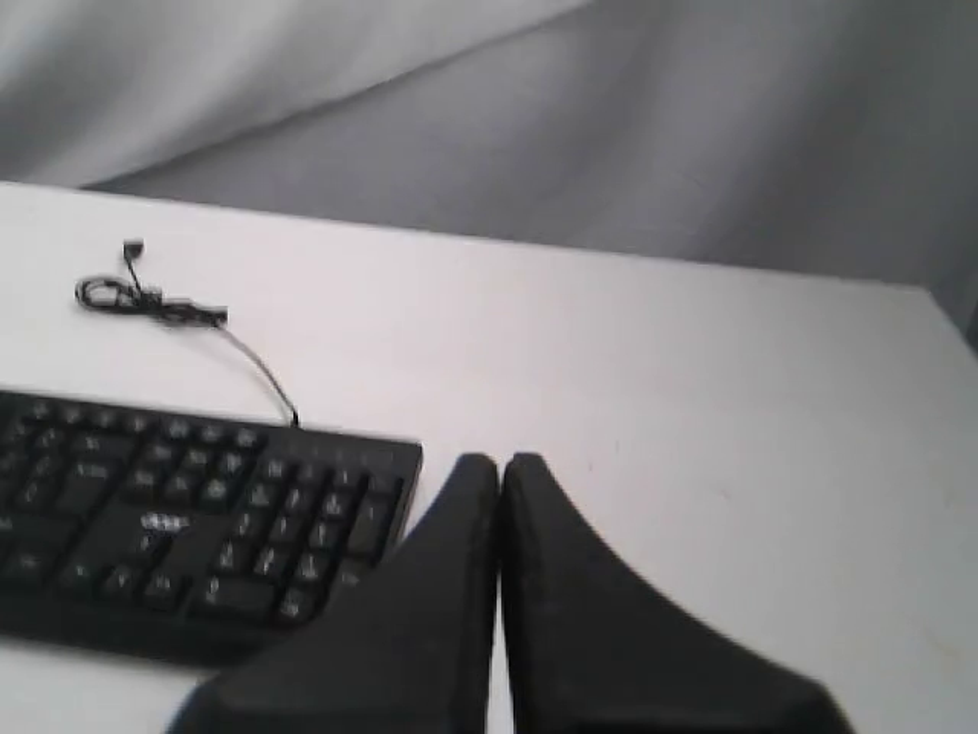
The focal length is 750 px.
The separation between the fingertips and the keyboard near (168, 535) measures 29.7 cm.
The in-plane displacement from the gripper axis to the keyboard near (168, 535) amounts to 15.3 cm to the left and 14.4 cm down.
